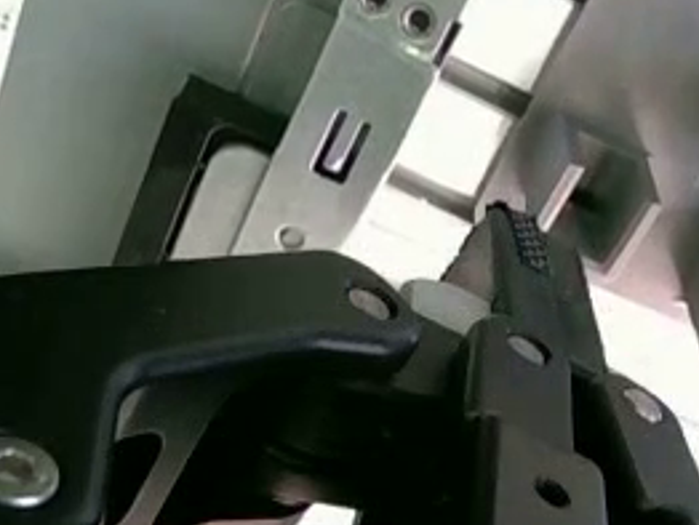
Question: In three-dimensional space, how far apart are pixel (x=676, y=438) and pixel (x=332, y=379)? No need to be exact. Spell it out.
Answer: forty-one millimetres

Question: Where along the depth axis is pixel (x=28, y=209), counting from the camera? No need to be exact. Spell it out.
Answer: one hundred eighty-eight millimetres

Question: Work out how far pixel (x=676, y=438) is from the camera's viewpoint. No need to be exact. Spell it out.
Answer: one hundred sixteen millimetres

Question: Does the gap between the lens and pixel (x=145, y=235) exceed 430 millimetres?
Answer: no

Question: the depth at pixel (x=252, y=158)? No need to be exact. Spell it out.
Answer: one hundred sixty-seven millimetres

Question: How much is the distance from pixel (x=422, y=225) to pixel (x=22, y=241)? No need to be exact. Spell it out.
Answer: one hundred eighty-five millimetres

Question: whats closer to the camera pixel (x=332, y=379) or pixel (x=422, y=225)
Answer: pixel (x=332, y=379)

